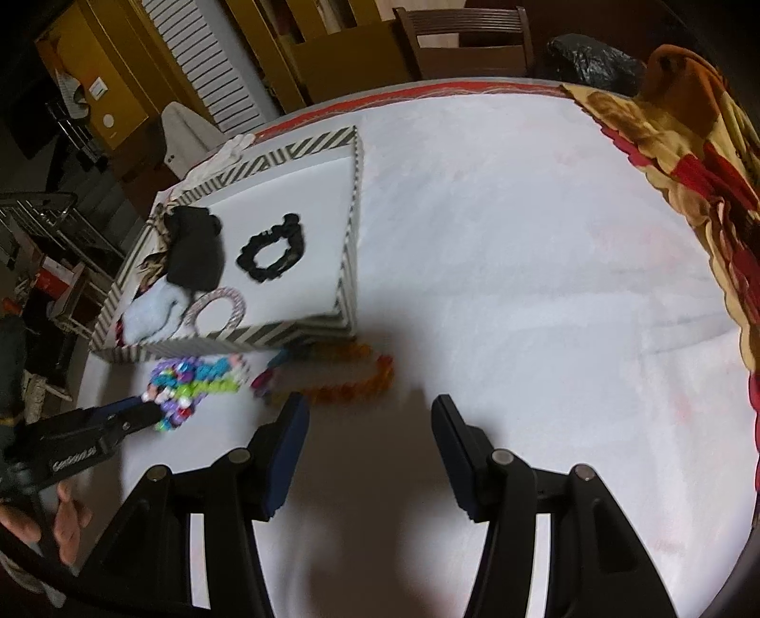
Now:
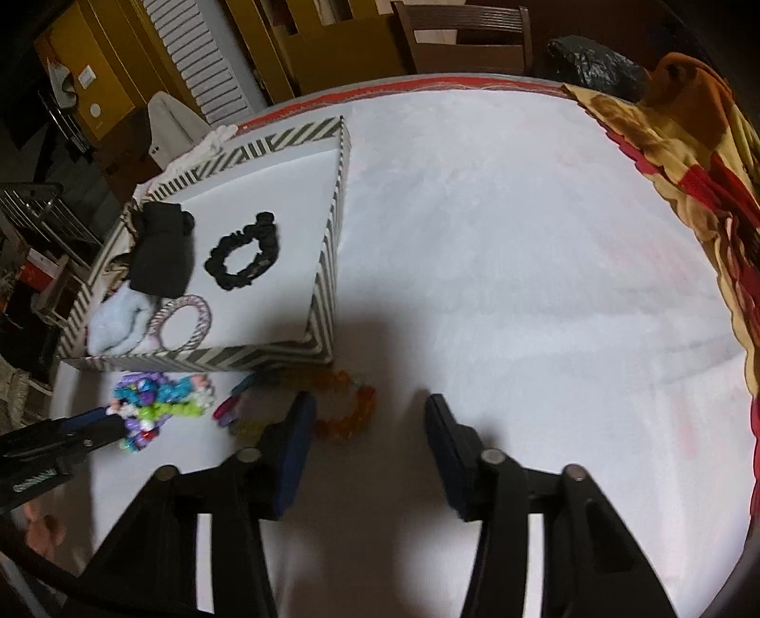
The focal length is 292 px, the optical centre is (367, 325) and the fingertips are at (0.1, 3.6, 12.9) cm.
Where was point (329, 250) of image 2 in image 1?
[351, 244]
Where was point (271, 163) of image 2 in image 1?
[291, 170]
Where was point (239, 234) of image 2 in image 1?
[267, 233]
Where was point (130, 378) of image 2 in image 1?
[165, 364]
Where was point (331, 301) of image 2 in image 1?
[353, 286]
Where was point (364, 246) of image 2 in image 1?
[379, 241]
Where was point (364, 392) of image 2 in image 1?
[384, 359]
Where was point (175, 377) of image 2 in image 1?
[210, 360]
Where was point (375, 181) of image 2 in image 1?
[386, 184]
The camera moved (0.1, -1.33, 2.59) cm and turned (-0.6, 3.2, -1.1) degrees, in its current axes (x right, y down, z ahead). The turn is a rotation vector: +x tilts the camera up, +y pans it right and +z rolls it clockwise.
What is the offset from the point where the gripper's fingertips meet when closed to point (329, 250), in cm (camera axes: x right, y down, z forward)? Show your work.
In image 1: (351, 244)
Lens distortion: too large to triangulate
Depth by eye ≈ 15.5 cm
Right of the camera = (x - centre x) · depth / focal length = (329 - 367) · 15.5 / 292 = -2.0 cm
Down from the camera = (y - centre y) · depth / focal length = (250 - 325) · 15.5 / 292 = -4.0 cm
Offset = (right, down, depth) - fingertips = (-2.0, -4.0, 15.5) - (0.1, 3.6, 12.9) = (-2.1, -7.6, 2.6) cm
Would the fingertips close on that exact spot? no
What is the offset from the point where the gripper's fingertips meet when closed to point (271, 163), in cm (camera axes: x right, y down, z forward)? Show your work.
In image 1: (291, 170)
Lens distortion: too large to triangulate
Depth by eye ≈ 25.8 cm
Right of the camera ≈ -9.9 cm
Down from the camera ≈ -16.9 cm
Offset = (right, down, depth) - fingertips = (-9.9, -16.9, 25.8) - (0.1, 3.6, 12.9) = (-10.0, -20.5, 12.9) cm
Would the fingertips close on that exact spot? no
